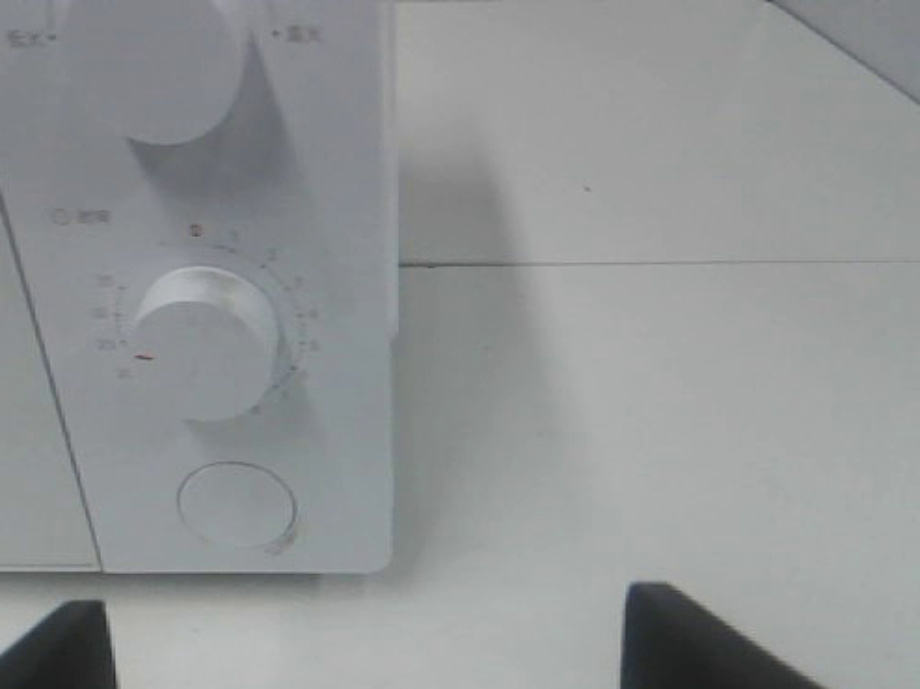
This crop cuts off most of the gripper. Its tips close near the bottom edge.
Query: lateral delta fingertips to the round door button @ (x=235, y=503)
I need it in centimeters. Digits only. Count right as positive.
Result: -3.3
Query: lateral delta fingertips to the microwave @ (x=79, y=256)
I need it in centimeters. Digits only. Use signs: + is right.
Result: -6.5
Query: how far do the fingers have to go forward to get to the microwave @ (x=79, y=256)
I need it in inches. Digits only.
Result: 5.1
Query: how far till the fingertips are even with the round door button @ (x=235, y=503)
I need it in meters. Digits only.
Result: 0.151
